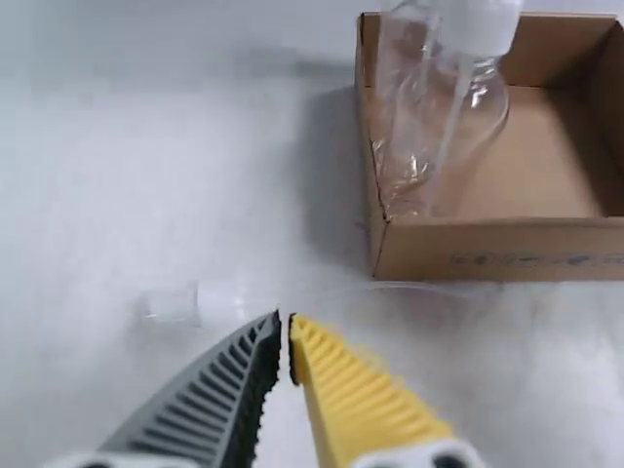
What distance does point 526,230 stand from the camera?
7.33 inches

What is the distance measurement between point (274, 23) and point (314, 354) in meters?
0.290

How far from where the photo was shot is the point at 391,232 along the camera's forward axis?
0.187 m

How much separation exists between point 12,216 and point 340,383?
0.222m

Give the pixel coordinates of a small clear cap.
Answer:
(175, 301)

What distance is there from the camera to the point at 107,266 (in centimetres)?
22.3

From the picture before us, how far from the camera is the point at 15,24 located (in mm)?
325

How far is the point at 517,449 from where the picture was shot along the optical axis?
179 mm

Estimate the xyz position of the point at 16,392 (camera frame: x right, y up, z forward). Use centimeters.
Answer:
(-12.8, -6.8, 19.0)

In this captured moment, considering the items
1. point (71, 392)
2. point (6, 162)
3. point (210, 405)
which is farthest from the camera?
point (6, 162)

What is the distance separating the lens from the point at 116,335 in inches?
8.01

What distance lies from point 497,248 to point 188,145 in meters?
0.182

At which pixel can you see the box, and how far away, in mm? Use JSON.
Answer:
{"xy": [487, 255], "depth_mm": 202}

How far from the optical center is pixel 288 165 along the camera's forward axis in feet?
0.849

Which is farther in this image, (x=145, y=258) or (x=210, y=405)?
(x=145, y=258)

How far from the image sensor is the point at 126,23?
0.326 metres

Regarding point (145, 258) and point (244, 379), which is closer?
point (244, 379)

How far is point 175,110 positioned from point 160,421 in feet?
0.771

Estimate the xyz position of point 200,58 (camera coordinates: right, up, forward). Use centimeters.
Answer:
(-7.9, 12.4, 30.8)
